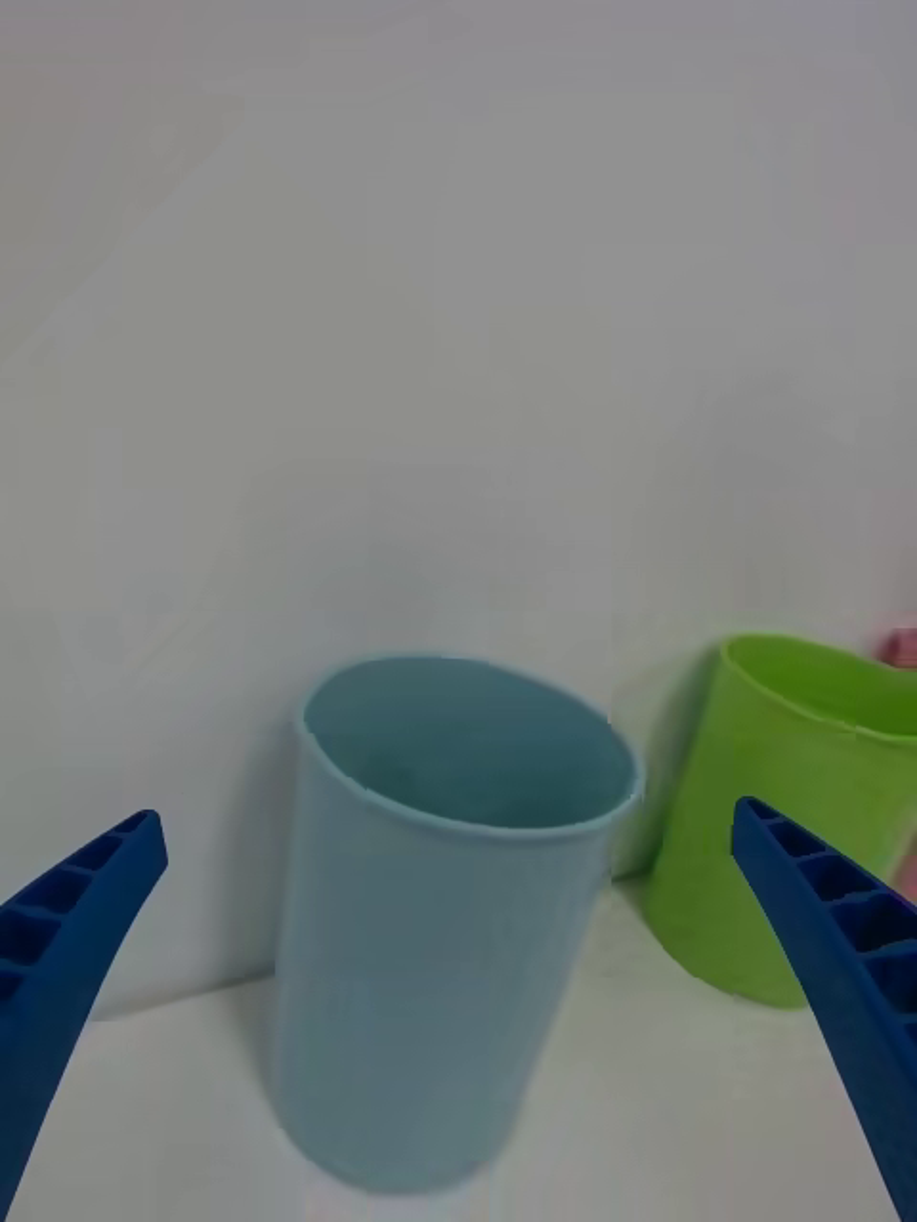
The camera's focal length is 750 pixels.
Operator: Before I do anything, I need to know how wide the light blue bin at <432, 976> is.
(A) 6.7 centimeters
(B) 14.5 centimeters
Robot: B
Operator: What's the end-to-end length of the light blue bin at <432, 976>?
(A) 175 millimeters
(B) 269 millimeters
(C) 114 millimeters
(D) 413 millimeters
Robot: B
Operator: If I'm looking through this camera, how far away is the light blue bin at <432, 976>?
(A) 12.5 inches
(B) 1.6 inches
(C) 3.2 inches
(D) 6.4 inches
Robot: A
